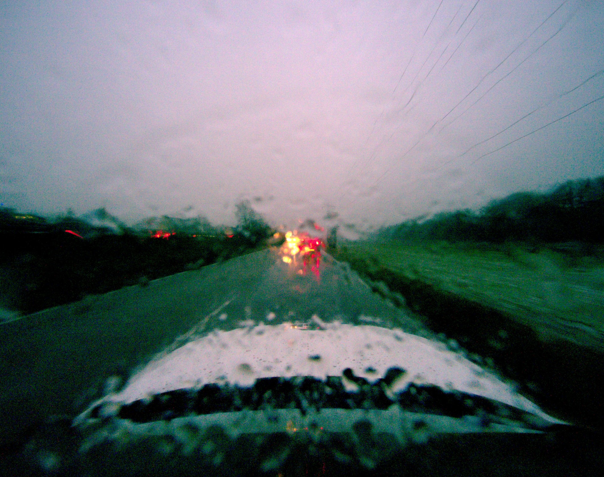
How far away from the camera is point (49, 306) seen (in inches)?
218

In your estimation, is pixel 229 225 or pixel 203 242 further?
pixel 229 225

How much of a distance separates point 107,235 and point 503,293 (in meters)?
34.2

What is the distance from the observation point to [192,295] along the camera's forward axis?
20.8 ft

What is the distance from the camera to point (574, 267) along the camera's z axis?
2762cm

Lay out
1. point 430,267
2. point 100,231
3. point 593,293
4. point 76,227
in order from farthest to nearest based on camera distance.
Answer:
point 430,267
point 100,231
point 76,227
point 593,293

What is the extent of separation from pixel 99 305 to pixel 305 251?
1499 centimetres

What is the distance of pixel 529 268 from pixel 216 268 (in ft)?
121

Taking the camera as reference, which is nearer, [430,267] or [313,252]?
[313,252]

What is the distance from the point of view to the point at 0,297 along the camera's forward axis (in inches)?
333

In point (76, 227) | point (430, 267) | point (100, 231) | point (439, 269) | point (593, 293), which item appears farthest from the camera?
point (430, 267)

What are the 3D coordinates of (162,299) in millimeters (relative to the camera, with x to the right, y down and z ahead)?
(-3604, 1561, 6007)

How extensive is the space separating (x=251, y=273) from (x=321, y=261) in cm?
1018

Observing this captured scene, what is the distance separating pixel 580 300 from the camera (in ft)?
48.7

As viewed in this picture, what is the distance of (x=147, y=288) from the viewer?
740 cm

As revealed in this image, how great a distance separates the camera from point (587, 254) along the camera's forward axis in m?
40.4

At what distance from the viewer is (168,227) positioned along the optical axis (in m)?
42.3

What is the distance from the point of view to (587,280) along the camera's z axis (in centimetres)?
2080

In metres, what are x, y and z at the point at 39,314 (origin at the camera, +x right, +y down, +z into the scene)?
(-5.66, 1.62, 5.05)

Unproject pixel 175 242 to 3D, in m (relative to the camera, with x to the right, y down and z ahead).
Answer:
(-16.95, 0.56, 31.07)

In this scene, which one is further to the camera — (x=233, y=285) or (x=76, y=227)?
(x=76, y=227)

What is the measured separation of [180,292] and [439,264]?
38.3 meters

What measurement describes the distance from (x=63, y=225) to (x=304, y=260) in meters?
19.0
